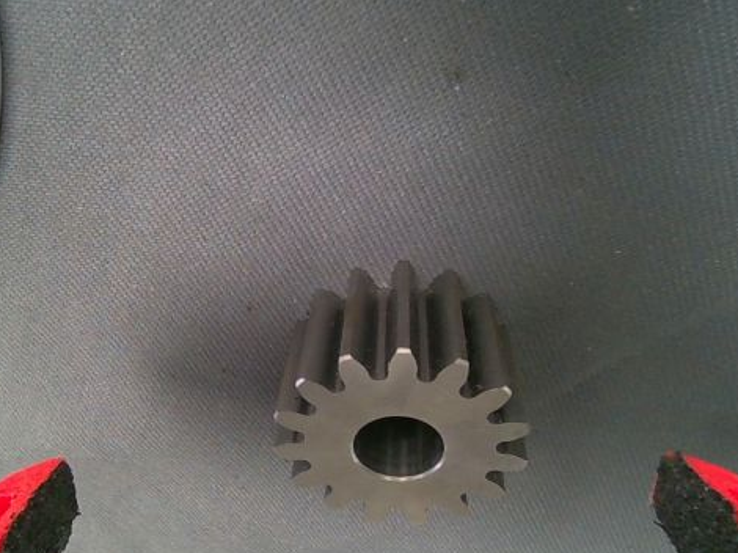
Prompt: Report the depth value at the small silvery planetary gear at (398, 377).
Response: 9.0 centimetres.

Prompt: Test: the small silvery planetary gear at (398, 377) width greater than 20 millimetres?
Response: Yes.

